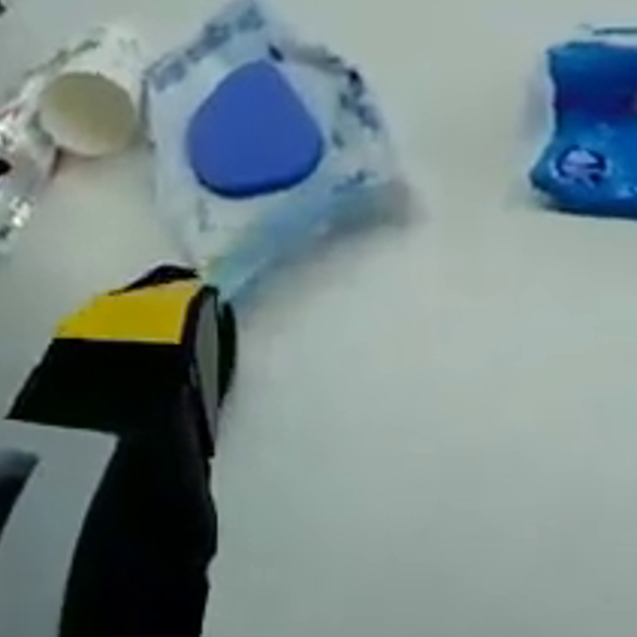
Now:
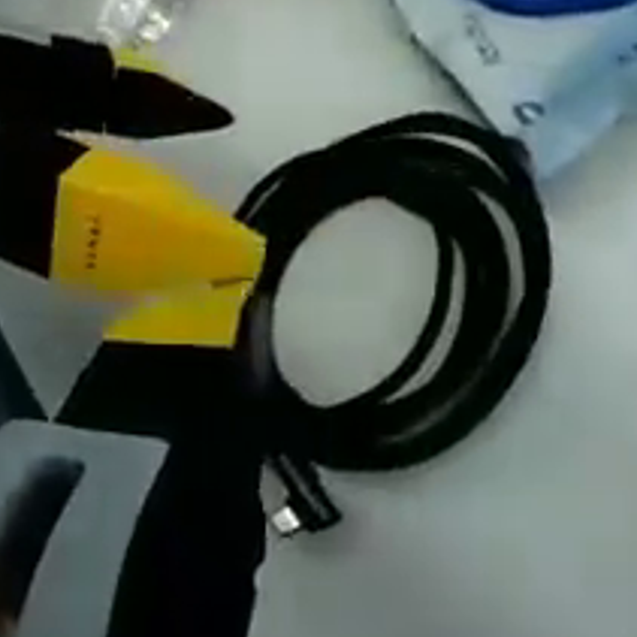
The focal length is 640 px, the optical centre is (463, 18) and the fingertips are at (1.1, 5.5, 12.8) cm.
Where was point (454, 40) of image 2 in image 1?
[188, 217]
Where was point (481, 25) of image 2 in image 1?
[205, 206]
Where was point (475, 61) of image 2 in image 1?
[196, 231]
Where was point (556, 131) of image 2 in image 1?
[225, 273]
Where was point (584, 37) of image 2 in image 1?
[260, 211]
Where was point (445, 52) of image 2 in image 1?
[181, 226]
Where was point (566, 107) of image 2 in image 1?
[240, 257]
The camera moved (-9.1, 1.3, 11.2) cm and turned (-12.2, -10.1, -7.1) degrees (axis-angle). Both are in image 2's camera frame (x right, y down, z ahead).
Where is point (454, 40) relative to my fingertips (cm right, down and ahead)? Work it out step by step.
In image 1: (188, 217)
Lens distortion: too large to triangulate
Estimated depth ≈ 21.9 cm
Right of the camera = (x - centre x) · depth / focal length = (454 - 463) · 21.9 / 640 = -0.3 cm
Down from the camera = (y - centre y) · depth / focal length = (40 - 18) · 21.9 / 640 = 0.8 cm
From the fingertips = (right, down, depth) - fingertips = (-0.3, 0.8, 21.9) - (1.1, 5.5, 12.8) = (-1.4, -4.7, 9.1) cm
If I closed now, would that point be between the fingertips? no
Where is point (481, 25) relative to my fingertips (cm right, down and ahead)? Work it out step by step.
In image 1: (205, 206)
Lens distortion: too large to triangulate
Estimated depth ≈ 22.6 cm
Right of the camera = (x - centre x) · depth / focal length = (481 - 463) · 22.6 / 640 = 0.6 cm
Down from the camera = (y - centre y) · depth / focal length = (25 - 18) · 22.6 / 640 = 0.2 cm
From the fingertips = (right, down, depth) - fingertips = (0.6, 0.2, 22.6) - (1.1, 5.5, 12.8) = (-0.5, -5.3, 9.8) cm
If I closed now, would that point be between the fingertips? no
